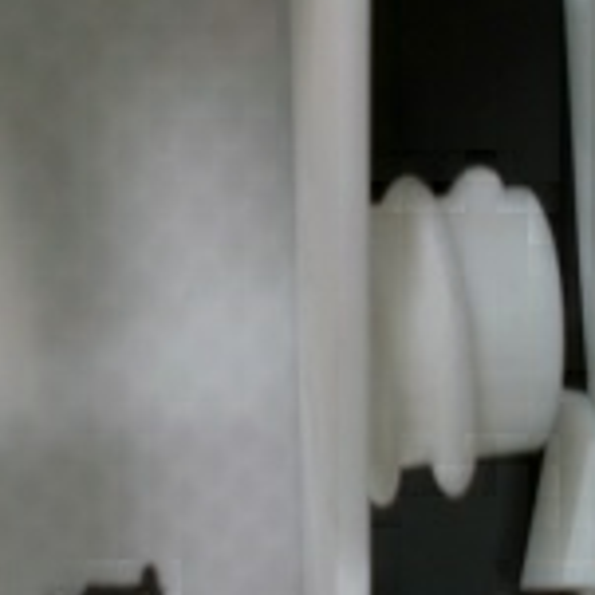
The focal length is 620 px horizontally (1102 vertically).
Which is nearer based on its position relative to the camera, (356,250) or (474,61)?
(356,250)

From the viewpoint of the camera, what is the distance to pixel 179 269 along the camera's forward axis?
0.356ft

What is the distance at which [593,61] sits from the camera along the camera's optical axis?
0.101 m

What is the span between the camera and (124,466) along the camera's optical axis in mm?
115

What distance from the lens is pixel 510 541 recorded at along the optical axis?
0.420ft

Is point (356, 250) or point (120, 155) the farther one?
point (120, 155)

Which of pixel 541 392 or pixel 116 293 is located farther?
pixel 116 293

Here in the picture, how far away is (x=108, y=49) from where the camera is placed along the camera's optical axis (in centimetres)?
9.9

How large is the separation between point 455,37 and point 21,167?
0.074 m

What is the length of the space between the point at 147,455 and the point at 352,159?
6.7 centimetres

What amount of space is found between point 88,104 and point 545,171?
0.080 metres

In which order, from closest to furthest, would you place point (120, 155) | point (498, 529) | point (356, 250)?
point (356, 250) → point (120, 155) → point (498, 529)

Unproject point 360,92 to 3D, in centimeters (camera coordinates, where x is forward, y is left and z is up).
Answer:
(6.2, -0.6, 1.1)

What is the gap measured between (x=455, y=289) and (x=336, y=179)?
0.061ft

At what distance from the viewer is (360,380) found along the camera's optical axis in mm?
67

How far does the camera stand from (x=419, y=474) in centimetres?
12.3

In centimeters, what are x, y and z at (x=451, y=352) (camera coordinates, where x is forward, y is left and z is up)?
(7.4, -1.8, -0.4)

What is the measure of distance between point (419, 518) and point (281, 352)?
0.114 ft

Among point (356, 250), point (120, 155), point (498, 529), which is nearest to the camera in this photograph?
point (356, 250)

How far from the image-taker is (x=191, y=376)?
0.370 ft

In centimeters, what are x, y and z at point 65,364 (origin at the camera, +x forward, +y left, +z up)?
(10.9, 4.1, -0.7)

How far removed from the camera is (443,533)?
12.6 centimetres

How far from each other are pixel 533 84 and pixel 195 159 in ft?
0.195
